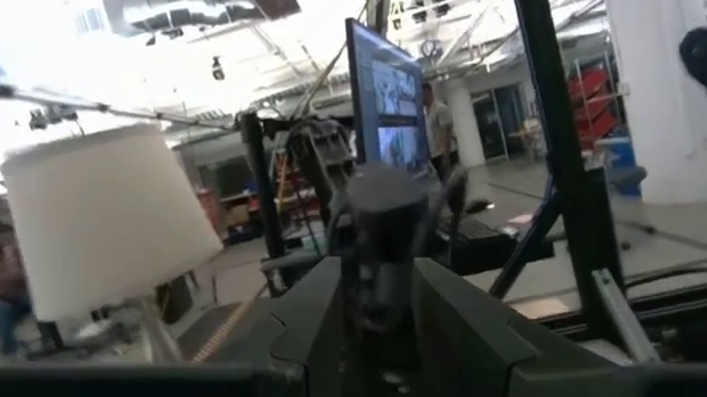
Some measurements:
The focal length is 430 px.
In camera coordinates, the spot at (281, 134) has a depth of 116.7 centimeters.
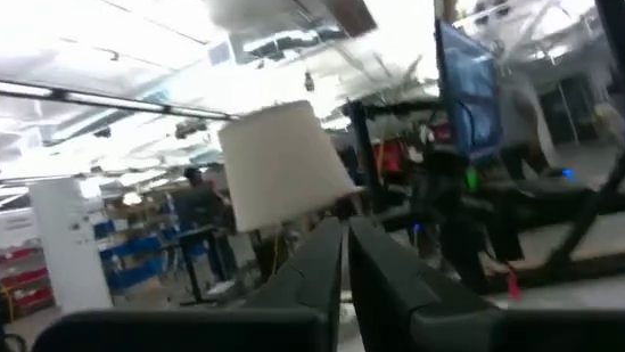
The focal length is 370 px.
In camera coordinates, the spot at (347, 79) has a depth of 536.3 centimeters.
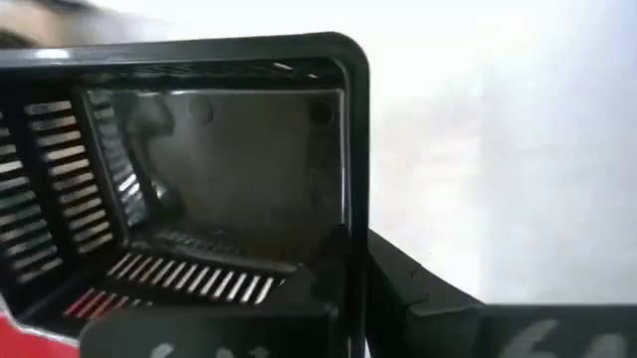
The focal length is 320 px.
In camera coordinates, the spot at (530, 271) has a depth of 27.8 centimeters.
